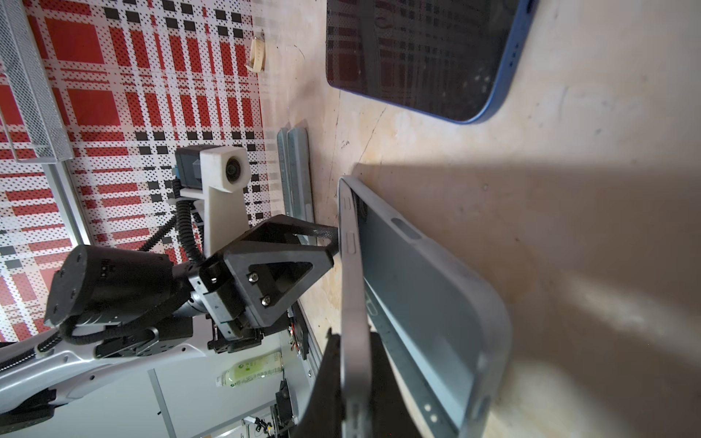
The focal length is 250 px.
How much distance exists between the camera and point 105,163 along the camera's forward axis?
1.858ft

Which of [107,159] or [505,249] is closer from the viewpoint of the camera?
[505,249]

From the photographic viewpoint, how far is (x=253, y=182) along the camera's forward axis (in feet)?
2.366

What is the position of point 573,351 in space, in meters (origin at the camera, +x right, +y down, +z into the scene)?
(0.065, 0.039, 0.073)

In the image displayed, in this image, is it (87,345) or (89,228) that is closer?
(87,345)

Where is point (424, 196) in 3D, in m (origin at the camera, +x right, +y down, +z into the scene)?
(0.034, -0.008, 0.121)

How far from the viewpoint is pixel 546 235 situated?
75 mm

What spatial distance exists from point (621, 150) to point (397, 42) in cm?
9.3

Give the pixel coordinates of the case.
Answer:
(428, 303)

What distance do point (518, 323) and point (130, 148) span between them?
0.789 m

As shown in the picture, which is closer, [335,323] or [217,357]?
[335,323]

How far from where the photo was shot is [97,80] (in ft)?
1.721

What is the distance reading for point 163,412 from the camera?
823 millimetres

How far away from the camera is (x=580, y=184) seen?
0.215 ft

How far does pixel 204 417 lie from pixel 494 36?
4.093ft

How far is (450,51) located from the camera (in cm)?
8.9

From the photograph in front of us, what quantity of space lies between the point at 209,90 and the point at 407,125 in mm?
677

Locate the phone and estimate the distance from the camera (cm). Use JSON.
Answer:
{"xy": [352, 288], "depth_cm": 7.9}

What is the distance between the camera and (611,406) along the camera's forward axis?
0.067 metres
